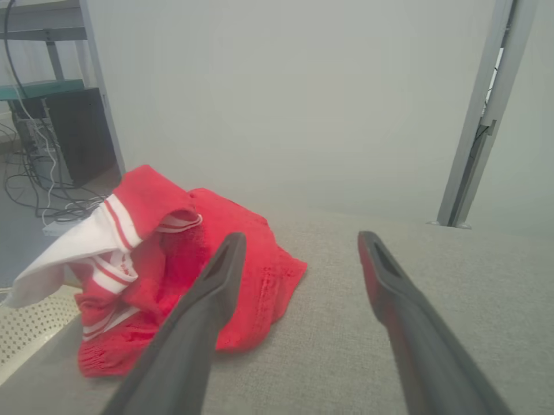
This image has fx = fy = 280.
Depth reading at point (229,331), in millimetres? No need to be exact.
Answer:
Approx. 223mm
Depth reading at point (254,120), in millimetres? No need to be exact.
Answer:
Approx. 737mm
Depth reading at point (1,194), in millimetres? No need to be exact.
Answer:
Approx. 1408mm
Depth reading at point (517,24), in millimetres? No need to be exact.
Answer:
Approx. 478mm
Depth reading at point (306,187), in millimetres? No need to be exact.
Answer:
Approx. 775mm
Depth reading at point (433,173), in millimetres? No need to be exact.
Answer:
Approx. 646mm
